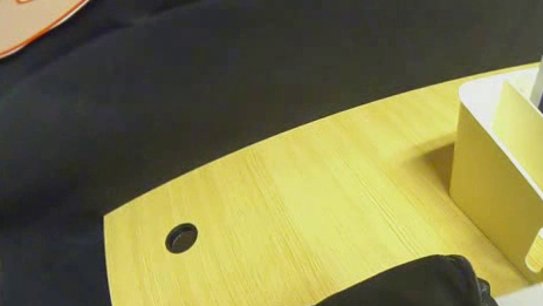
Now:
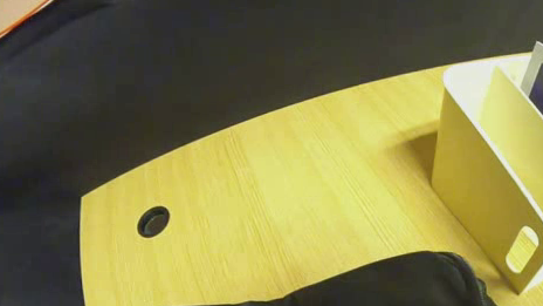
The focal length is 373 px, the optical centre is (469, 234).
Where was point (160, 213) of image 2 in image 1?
[188, 230]
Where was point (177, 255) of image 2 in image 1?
[207, 269]
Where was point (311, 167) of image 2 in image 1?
[334, 181]
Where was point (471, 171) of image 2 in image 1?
[488, 180]
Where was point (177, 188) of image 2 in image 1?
[202, 205]
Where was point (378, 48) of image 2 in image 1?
[390, 66]
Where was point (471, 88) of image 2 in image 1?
[484, 102]
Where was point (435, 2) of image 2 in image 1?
[442, 20]
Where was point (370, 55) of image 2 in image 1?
[382, 73]
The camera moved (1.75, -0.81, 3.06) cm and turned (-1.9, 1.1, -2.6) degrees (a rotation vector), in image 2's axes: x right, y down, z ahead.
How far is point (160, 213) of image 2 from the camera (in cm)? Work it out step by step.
In image 1: (188, 230)
Lens distortion: too large to triangulate
Depth ≈ 40.0 cm
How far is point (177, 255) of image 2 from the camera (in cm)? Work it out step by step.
In image 1: (207, 269)
Lens distortion: too large to triangulate
Depth ≈ 37.6 cm
